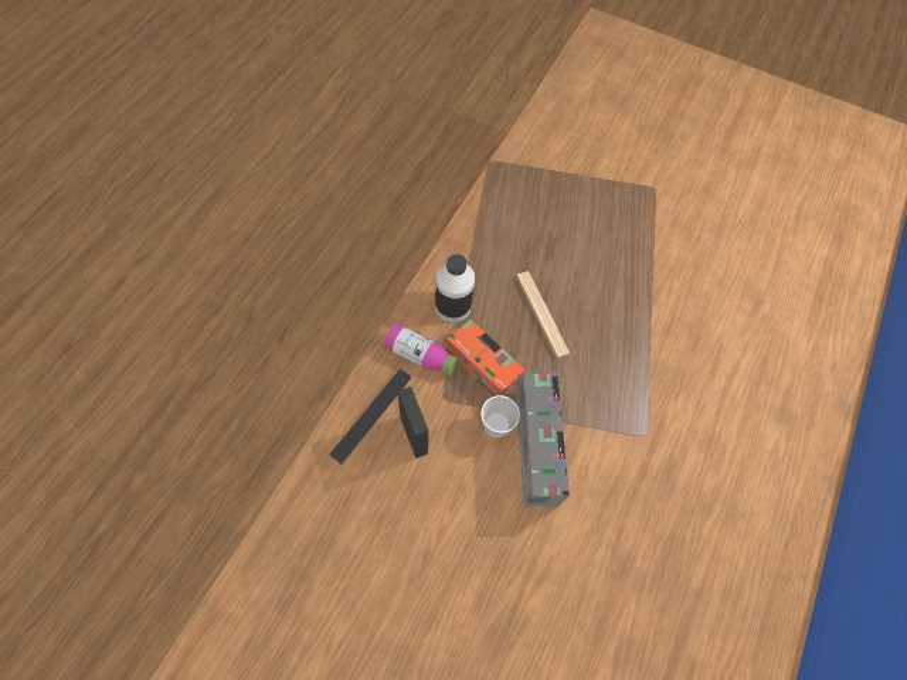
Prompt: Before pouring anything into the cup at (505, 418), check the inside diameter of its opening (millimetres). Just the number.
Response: 53

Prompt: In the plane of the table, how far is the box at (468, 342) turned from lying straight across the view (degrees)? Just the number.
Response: 46

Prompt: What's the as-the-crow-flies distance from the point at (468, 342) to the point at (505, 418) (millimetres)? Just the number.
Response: 131

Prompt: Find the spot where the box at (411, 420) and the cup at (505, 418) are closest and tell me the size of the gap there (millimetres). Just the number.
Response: 86

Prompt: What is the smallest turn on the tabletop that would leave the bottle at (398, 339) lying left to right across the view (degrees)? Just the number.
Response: 28

